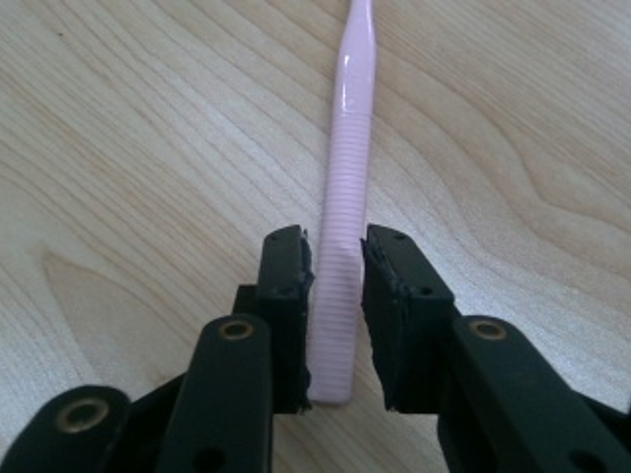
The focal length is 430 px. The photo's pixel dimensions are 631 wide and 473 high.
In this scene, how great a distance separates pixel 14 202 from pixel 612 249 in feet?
0.632

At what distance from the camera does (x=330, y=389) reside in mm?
118

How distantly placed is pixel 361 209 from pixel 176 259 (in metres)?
0.060

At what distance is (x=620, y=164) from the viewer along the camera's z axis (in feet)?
0.453

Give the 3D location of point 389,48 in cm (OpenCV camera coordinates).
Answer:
(2.6, -6.7, 15.4)

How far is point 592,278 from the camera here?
0.128 m

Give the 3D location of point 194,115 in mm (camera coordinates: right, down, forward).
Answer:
(-43, -43, 149)

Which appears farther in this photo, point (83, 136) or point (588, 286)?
point (83, 136)

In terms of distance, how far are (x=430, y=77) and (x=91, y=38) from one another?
12.9 cm

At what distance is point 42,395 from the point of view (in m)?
0.123

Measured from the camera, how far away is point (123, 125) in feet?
0.490

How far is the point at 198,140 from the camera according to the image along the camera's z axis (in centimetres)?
14.6

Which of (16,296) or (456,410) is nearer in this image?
(456,410)

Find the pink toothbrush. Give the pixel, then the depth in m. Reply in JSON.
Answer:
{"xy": [348, 178], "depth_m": 0.134}

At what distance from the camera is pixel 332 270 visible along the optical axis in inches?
4.33

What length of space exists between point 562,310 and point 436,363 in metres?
0.069

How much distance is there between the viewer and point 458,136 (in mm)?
143

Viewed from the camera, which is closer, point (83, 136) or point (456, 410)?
point (456, 410)
